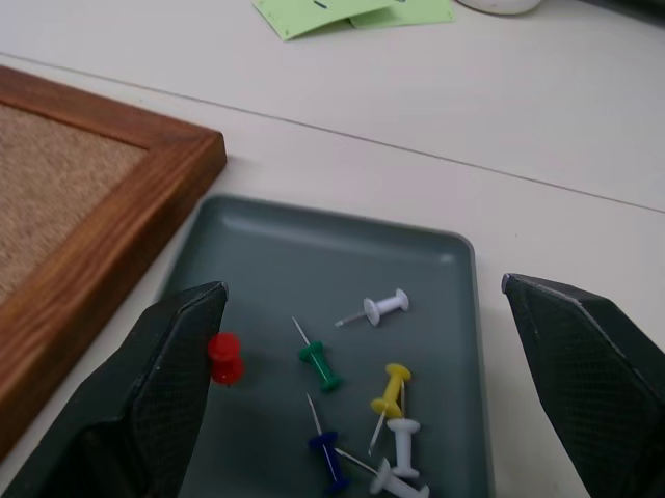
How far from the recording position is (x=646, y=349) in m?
0.064

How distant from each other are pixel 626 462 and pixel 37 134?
189mm

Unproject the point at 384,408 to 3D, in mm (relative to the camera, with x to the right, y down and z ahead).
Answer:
(16, 45, 116)

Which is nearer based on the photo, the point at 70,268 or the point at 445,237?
the point at 70,268

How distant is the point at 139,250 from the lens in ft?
0.415

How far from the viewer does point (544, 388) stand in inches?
3.30

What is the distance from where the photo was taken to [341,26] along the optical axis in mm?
252

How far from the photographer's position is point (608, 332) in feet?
0.219

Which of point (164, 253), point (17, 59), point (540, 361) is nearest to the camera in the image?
point (540, 361)

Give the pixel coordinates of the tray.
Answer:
(271, 244)

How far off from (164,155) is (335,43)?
143 mm

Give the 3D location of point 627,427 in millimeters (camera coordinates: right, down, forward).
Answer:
(44, 26, 60)

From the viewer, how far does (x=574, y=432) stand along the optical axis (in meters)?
0.074

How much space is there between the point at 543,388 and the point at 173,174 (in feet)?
0.412

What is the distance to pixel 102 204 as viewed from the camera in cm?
13.0

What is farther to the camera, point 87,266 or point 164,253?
point 164,253

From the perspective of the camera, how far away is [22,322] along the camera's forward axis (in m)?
0.104

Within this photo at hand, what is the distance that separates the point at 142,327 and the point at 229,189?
3.86 inches
